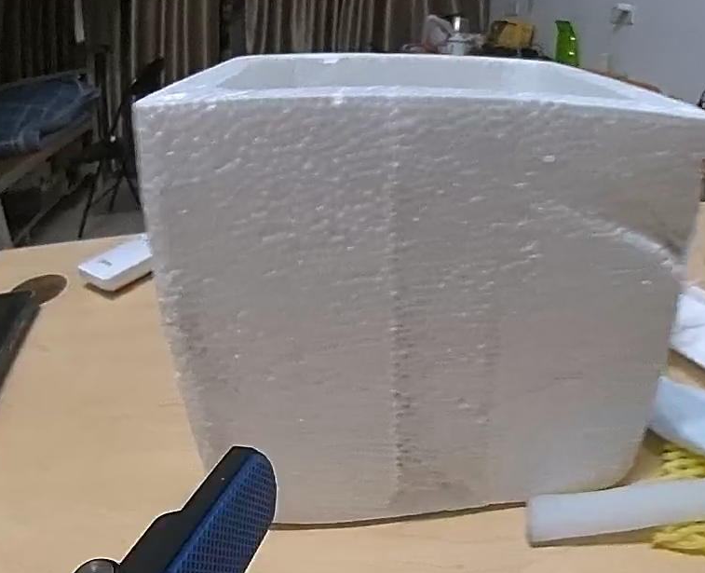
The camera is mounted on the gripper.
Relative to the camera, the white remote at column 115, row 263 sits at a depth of 41.6 centimetres.
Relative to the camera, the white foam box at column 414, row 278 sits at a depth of 16.4 centimetres.
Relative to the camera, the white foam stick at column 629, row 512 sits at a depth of 18.8 centimetres.
